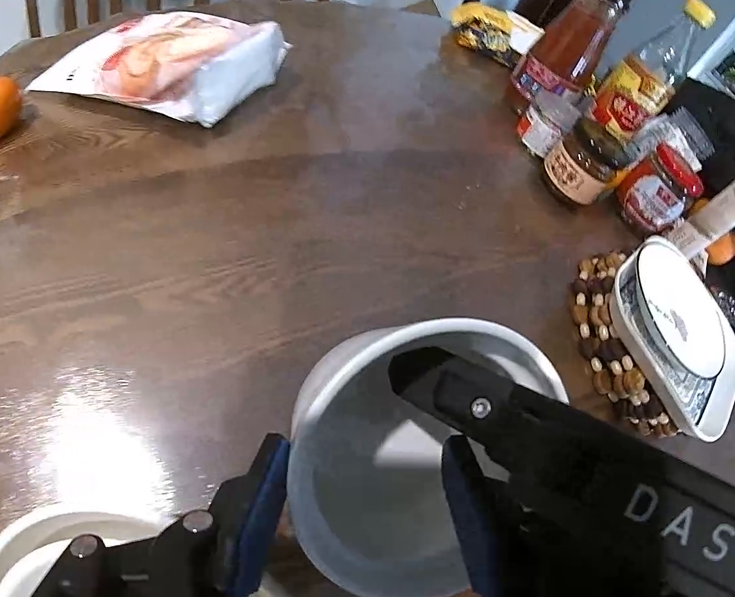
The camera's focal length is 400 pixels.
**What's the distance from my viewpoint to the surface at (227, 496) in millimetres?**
81 mm

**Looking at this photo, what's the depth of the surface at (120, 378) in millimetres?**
168 mm

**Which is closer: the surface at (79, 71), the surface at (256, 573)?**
the surface at (256, 573)

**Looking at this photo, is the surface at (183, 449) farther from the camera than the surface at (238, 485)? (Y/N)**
Y

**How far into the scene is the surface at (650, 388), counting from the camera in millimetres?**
220 mm

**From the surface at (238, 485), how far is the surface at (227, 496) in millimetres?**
5 mm

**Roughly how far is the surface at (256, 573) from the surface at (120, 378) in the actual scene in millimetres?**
141 mm

